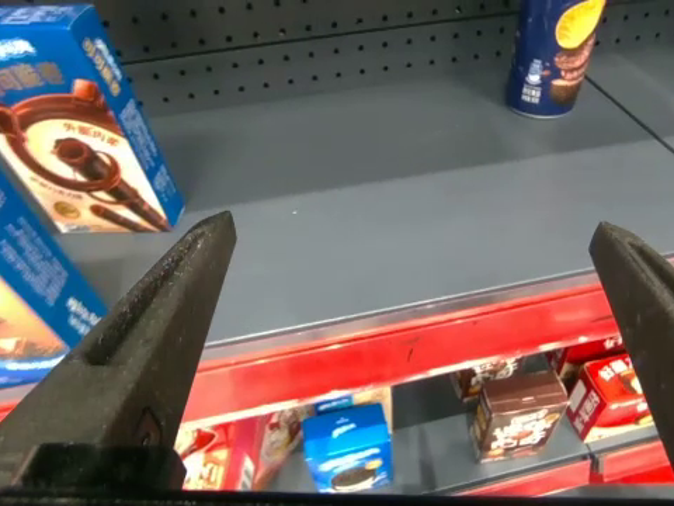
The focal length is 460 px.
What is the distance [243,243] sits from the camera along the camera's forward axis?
32.4cm

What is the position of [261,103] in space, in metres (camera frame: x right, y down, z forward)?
(-0.071, -0.143, 0.452)

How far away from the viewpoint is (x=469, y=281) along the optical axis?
284 mm

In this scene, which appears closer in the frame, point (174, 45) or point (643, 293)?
point (643, 293)

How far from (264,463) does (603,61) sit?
0.580 m

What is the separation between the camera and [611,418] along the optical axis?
21.45 inches

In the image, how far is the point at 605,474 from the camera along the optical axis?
58.5cm

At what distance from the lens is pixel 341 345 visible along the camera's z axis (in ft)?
0.909

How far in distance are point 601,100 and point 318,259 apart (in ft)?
1.026

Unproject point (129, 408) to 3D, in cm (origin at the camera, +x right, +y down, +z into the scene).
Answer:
(-3.4, 2.5, 7.7)

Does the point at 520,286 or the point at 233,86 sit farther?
the point at 233,86

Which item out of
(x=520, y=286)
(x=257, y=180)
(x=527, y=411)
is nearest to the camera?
(x=520, y=286)

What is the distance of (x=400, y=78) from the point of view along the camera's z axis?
0.458 meters

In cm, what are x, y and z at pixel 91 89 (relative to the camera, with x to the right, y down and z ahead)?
(-13.4, -9.0, 26.6)

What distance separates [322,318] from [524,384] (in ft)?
1.119

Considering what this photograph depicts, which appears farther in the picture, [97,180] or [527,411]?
[527,411]

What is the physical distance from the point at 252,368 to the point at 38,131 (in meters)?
0.189

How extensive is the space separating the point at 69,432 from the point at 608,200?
13.93 inches

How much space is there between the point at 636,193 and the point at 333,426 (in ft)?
1.244

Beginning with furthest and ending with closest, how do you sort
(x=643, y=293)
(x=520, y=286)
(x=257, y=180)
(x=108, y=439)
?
1. (x=257, y=180)
2. (x=520, y=286)
3. (x=643, y=293)
4. (x=108, y=439)

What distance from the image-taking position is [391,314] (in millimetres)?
274

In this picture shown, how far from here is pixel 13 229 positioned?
0.712 feet

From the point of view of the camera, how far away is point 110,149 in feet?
0.965
